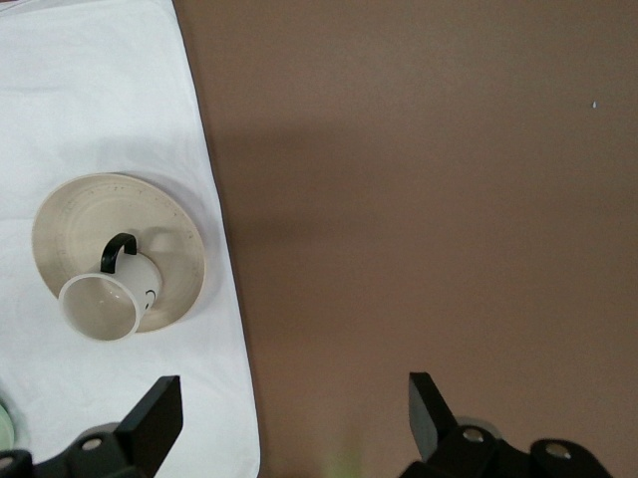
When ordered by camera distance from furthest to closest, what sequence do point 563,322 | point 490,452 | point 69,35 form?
1. point 563,322
2. point 69,35
3. point 490,452

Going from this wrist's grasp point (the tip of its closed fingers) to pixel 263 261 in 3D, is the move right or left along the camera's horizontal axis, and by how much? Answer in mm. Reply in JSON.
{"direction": "left", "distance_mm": 70}

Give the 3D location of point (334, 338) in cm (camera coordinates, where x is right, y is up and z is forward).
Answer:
(1.9, -14.6, 57.7)

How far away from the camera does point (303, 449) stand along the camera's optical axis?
64.7cm

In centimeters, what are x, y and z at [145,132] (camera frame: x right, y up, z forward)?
(-22.1, 13.5, 48.0)

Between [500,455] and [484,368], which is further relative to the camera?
[484,368]

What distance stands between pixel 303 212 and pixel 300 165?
62 mm

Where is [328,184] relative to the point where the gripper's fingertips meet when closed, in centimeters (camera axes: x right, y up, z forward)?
(2.0, 13.3, 34.0)

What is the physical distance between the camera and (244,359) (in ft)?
1.921

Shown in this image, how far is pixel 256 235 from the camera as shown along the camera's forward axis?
0.526 metres

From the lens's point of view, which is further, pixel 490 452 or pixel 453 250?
pixel 453 250

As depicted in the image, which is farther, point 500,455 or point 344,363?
point 344,363

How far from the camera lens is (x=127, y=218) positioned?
0.513m

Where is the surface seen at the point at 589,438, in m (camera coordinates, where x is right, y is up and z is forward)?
(0.445, -0.329, 0.634)

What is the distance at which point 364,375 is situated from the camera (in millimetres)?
598

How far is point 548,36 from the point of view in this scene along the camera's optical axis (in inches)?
17.53

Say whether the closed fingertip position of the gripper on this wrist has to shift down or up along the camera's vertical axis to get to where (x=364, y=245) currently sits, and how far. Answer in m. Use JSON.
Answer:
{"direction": "up", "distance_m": 0.053}

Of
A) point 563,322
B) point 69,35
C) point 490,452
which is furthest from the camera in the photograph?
point 563,322

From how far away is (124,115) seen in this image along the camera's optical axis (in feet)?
1.554

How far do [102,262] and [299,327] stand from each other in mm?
275

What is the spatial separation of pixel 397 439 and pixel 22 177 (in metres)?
0.678

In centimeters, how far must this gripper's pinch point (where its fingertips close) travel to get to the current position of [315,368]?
45.3

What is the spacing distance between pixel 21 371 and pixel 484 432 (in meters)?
0.724

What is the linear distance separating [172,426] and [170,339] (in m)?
0.474

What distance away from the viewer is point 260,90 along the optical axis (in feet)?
1.533

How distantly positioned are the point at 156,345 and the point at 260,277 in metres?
0.197

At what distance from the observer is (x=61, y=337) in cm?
57.6
